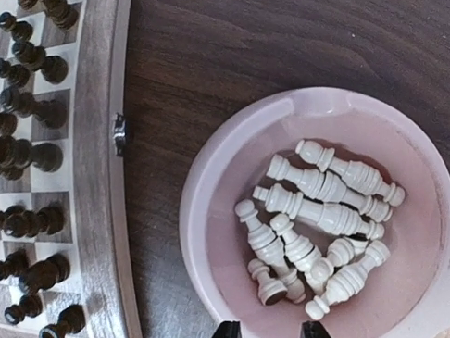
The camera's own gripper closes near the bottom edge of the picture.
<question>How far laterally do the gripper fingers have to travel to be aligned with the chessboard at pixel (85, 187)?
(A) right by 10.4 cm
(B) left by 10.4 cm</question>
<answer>B</answer>
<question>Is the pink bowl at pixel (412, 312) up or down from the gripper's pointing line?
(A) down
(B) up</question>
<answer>A</answer>
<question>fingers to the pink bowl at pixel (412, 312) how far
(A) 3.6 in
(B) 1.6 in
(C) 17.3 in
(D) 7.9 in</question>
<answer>A</answer>
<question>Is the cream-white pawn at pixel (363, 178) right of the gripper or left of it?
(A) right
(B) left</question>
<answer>A</answer>
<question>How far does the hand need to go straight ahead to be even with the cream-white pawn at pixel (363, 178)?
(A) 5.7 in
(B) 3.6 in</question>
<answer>B</answer>
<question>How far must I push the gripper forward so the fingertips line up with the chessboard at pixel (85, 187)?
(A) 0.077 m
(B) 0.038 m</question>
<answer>A</answer>
